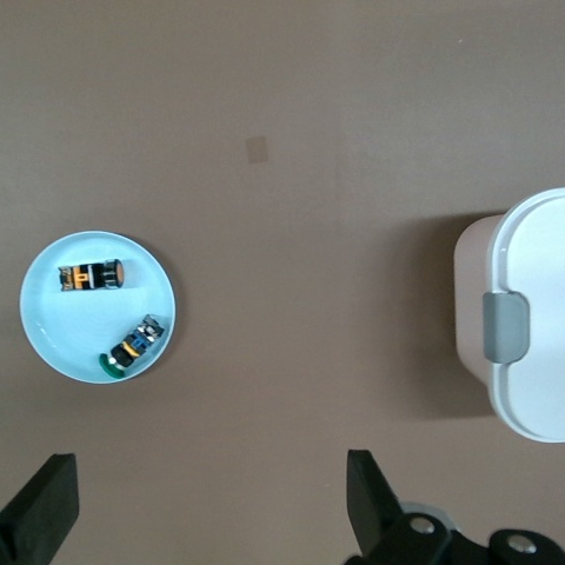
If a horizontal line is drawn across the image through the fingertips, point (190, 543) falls below it.
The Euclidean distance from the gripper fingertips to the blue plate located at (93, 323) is 0.44 m.
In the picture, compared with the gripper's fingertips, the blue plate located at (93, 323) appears higher.
